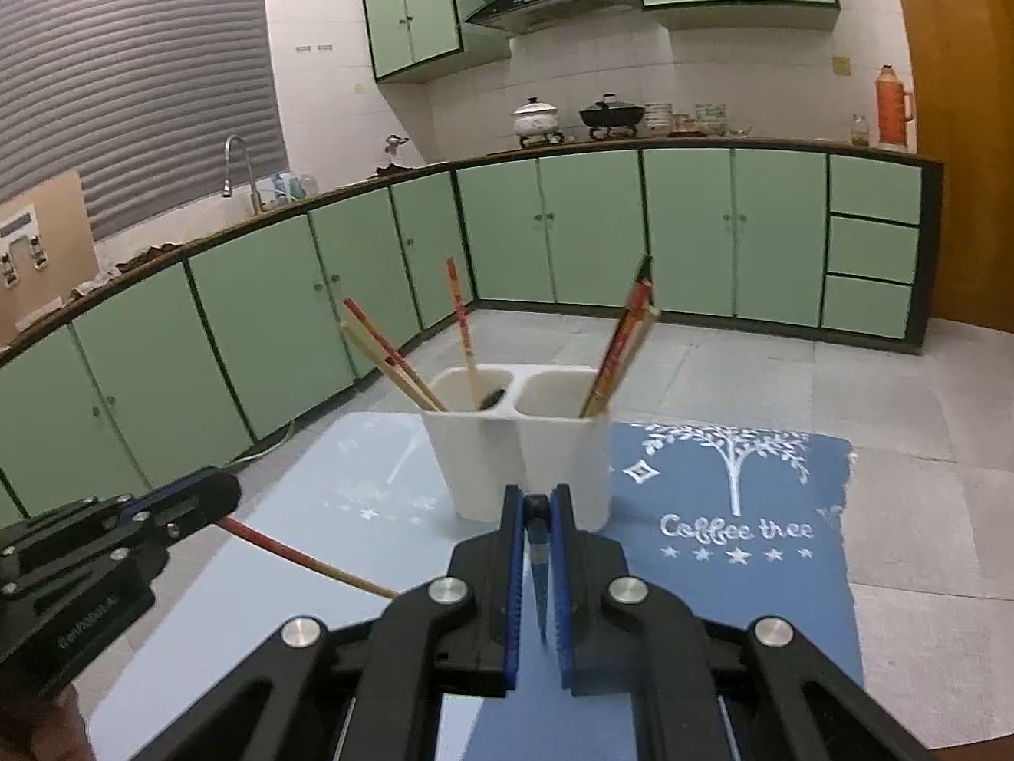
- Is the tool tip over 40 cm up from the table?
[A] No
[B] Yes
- [A]
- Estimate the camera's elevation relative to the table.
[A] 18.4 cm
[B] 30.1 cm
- [B]
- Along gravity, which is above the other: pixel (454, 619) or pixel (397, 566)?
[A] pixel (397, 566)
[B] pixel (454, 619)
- [B]
